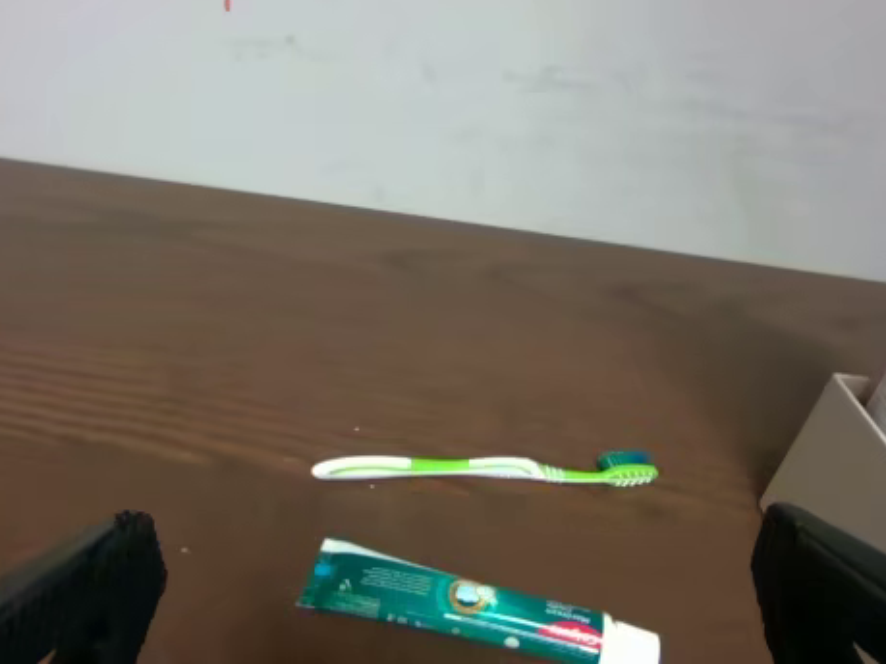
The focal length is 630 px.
Prompt: Estimate the gripper-frame move that brings the fingertips to the teal toothpaste tube at pixel (x=371, y=585). No need to be exact.
Response: Move the gripper 3 cm left, 14 cm down and 11 cm forward.

Prompt: What lateral offset do the fingertips have to make up to be aligned with the green toothbrush at pixel (x=624, y=470)? No need to be exact.
Response: 10 cm right or so.

Prompt: How far ahead, along the approach direction, is the green toothbrush at pixel (x=624, y=470) from the gripper fingers? No need to be exact.
Response: 21 cm from the fingertips.

